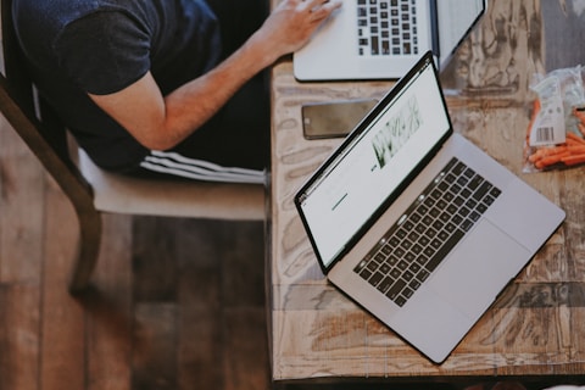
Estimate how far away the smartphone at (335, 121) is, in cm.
257.1
